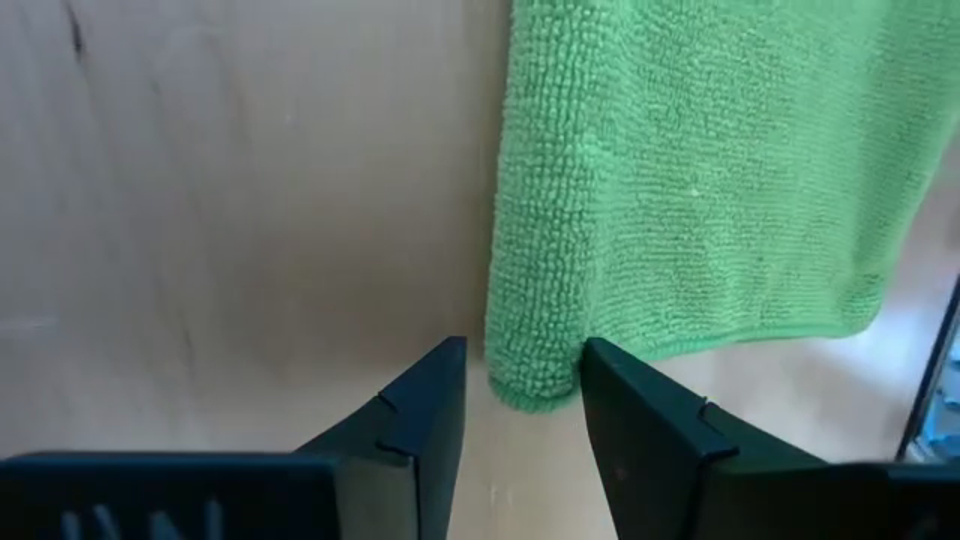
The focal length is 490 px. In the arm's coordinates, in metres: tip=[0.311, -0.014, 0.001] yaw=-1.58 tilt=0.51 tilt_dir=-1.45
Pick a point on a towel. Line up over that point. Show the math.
Towel: pixel (728, 126)
Where the gripper would land: (529, 358)
Error right in the image: about 0.071 m
Error up in the image: about 0.051 m
Image right, in the arm's axes = (cos(yaw), sin(yaw)) = (cos(-1.58), sin(-1.58)) = (-0.009, -1.000)
Image up, in the arm's axes = (-sin(yaw), cos(yaw)) = (1.000, -0.009)
Move = error right * image right + error up * image up = 0.071 * (-0.009, -1.000) + 0.051 * (1.000, -0.009) = (0.050, -0.071) m
Goal = tip + move = (0.311, -0.014) + (0.050, -0.071) = (0.361, -0.085) m
Distance to move = sqrt(0.050^2 + (-0.071)^2) = 0.087 m
Lined up to begin with (within 0.02 m)? 0.087 >= 0.02, so no
